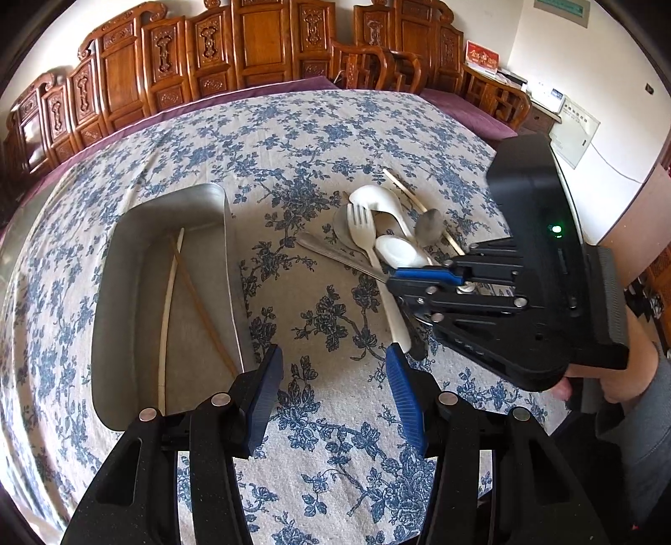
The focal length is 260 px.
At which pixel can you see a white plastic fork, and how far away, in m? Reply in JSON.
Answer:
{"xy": [364, 235], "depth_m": 0.250}

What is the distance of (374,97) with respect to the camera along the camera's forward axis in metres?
0.53

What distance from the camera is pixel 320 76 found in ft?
3.11

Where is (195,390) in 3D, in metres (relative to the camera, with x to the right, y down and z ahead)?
(-0.107, 0.080, 0.165)

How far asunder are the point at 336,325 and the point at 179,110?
3.752ft

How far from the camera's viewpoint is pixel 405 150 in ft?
1.21

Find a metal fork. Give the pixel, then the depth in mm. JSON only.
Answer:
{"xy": [336, 253], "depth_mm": 242}

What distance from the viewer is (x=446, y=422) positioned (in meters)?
0.07

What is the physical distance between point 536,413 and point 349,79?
116.1cm

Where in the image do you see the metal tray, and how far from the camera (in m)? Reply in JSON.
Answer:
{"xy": [125, 293], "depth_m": 0.182}

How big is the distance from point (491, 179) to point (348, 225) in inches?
7.61

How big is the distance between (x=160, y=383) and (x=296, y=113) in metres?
0.51

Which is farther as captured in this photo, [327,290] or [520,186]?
[327,290]

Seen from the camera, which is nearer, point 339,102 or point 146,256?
point 146,256

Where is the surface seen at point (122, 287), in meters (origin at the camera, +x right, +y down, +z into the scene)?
(-0.195, 0.002, 0.178)

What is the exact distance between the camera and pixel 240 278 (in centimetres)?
21.5

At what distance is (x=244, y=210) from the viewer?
268 millimetres

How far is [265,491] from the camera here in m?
0.13

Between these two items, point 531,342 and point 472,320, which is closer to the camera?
point 531,342

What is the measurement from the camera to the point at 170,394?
0.16 m

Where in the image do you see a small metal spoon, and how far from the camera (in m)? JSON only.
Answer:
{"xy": [429, 226], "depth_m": 0.236}
